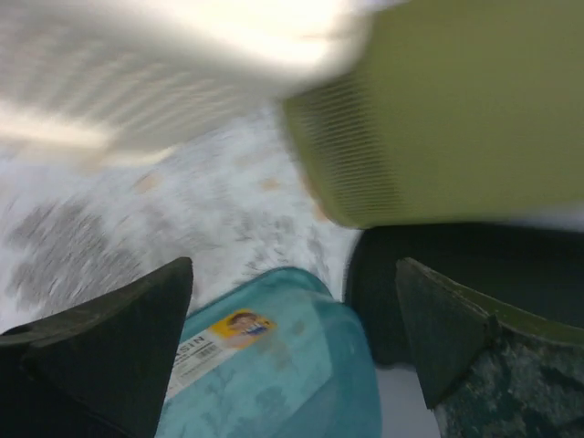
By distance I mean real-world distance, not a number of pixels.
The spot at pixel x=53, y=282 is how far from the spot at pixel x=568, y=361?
Roughly 26.9 centimetres.
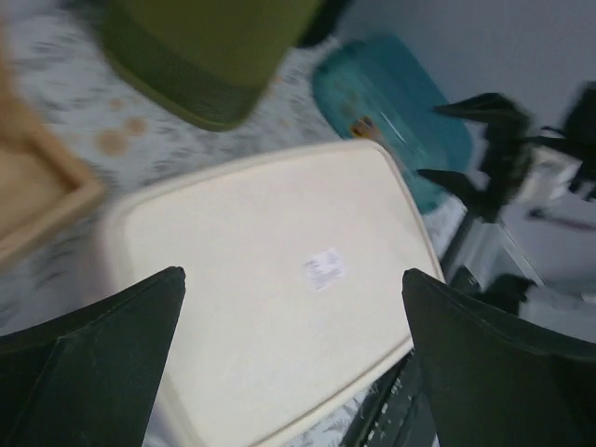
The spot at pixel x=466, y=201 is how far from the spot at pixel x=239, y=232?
Roughly 33.6 centimetres.
